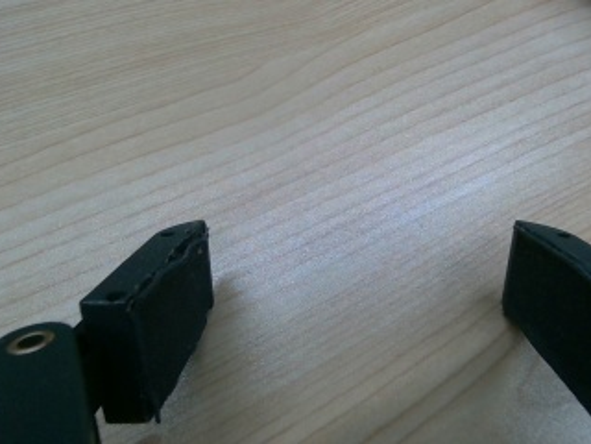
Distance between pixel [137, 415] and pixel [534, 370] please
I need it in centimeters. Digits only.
8.8

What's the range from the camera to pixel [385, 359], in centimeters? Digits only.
9.8

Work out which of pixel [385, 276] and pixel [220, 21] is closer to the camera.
pixel [385, 276]

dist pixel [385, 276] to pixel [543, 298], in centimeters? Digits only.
4.0

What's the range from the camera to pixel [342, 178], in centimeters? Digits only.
12.3

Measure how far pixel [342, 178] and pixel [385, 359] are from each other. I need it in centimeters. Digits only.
5.4

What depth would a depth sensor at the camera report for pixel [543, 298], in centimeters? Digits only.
7.5

